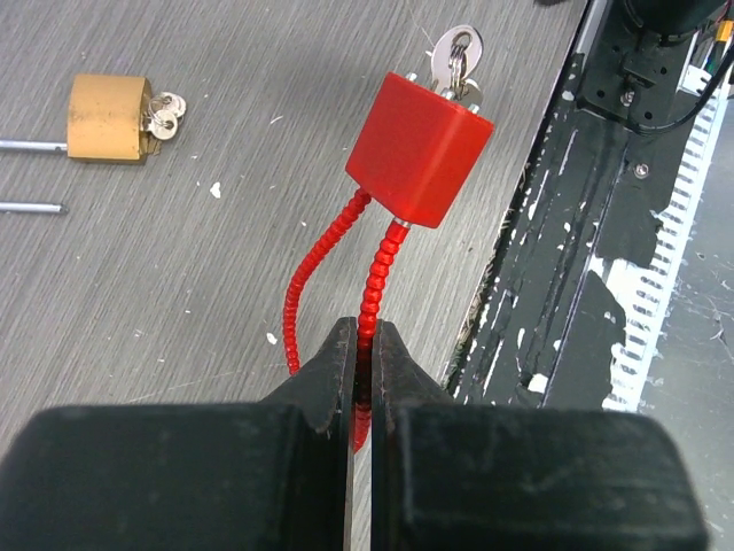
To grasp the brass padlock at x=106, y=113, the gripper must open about forty-six millimetres.
